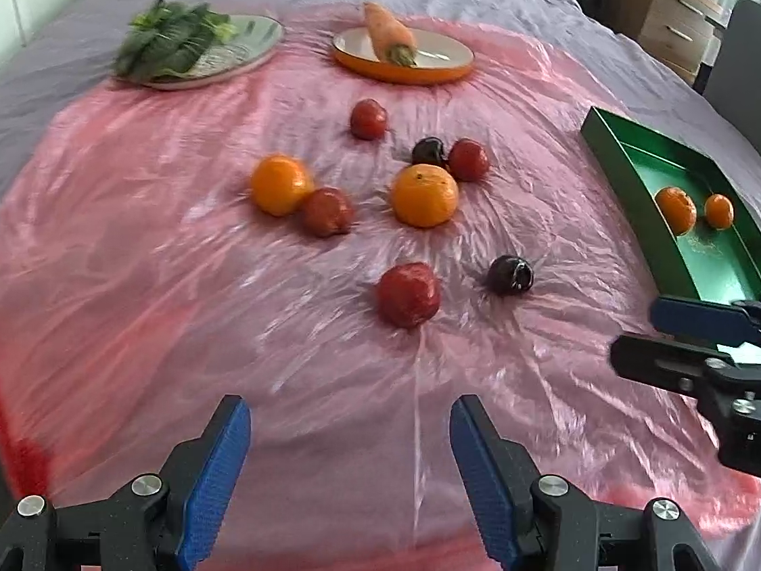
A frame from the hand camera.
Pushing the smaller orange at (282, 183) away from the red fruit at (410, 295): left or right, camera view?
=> left
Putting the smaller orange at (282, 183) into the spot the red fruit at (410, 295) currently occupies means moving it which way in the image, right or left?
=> right
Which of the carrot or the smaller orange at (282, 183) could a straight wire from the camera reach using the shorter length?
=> the smaller orange
